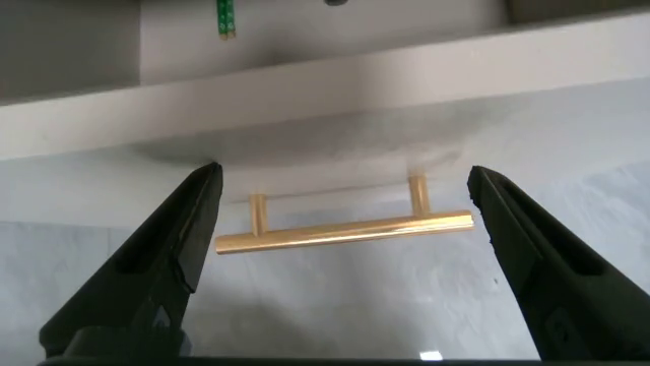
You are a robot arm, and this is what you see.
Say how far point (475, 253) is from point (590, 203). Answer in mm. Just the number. 268
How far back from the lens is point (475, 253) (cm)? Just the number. 45.1
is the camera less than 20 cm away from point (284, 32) No.
